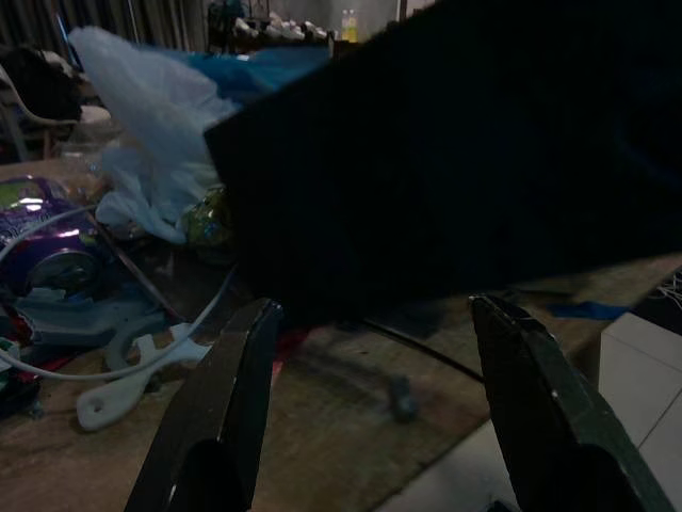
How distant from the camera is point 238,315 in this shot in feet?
0.31

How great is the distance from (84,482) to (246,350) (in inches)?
6.78

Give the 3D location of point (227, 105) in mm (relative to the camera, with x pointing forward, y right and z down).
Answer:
(379, -103, -128)

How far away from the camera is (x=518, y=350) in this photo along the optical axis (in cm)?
8.2

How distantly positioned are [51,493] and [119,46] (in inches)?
12.23

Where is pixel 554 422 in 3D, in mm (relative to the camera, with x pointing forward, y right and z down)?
(67, 32, 26)

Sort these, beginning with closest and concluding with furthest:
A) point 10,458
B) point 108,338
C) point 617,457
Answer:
point 617,457 < point 10,458 < point 108,338

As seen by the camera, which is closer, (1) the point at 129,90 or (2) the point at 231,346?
(2) the point at 231,346

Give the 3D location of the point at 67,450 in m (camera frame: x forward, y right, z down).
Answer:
(0.210, -0.135, 0.096)

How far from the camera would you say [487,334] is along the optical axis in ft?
0.33

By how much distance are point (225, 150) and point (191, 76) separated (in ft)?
0.35

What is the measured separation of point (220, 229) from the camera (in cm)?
32.6

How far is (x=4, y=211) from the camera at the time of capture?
33.6 centimetres

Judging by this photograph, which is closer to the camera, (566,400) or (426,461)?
(566,400)

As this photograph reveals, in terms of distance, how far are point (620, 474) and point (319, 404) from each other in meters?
0.20

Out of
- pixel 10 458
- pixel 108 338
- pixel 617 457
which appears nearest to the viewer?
pixel 617 457

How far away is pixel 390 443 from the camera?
0.22m

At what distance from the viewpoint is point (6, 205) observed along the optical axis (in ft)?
1.13

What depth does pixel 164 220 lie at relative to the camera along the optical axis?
1.113ft

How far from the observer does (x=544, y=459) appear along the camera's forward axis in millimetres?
69

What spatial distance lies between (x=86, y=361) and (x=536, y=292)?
0.33 meters

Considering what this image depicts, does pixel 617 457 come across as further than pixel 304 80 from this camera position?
No

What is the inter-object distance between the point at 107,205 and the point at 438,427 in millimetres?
283
